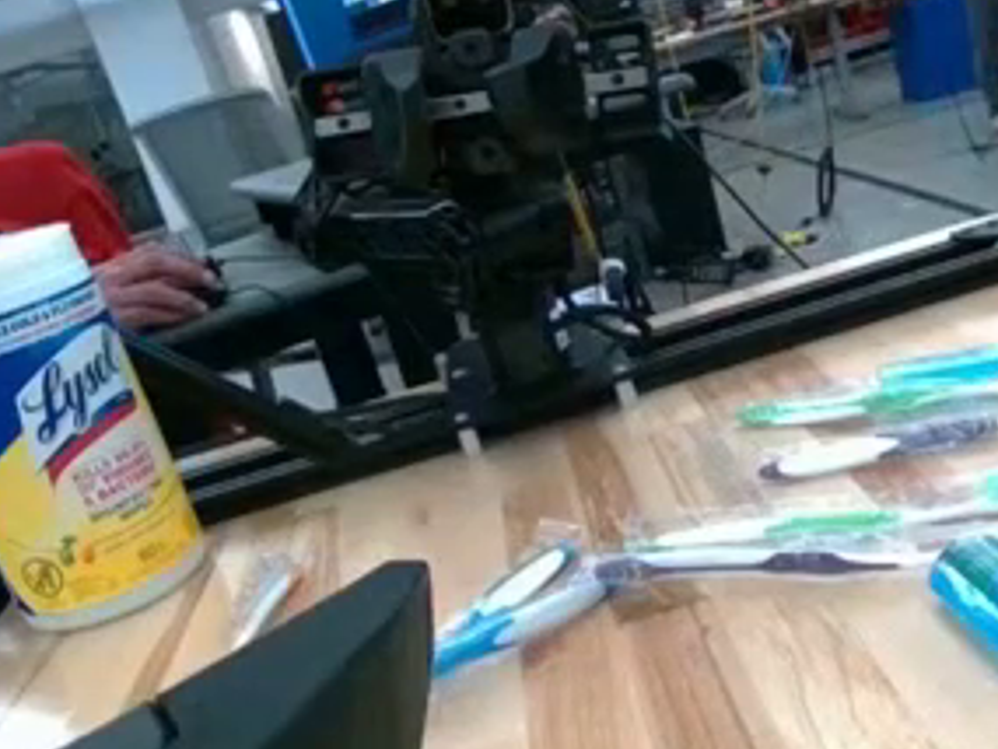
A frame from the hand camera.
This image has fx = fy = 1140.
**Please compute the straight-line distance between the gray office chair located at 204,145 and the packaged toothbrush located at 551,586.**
approx. 251.9 centimetres

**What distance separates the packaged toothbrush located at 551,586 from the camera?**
approx. 53.4 centimetres

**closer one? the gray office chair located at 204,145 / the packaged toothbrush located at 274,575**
the packaged toothbrush

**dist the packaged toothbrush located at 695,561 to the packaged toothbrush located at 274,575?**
approx. 25.3 centimetres

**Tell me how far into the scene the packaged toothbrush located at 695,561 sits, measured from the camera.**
approx. 51.9 centimetres

